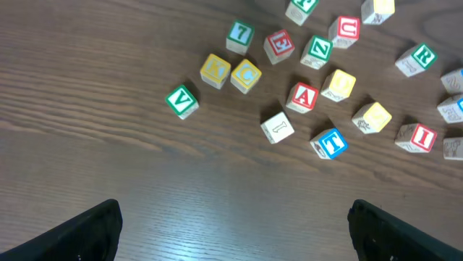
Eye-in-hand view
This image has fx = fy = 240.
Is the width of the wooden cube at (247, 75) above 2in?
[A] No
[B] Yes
A
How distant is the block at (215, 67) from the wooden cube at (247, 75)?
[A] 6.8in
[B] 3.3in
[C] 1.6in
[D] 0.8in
C
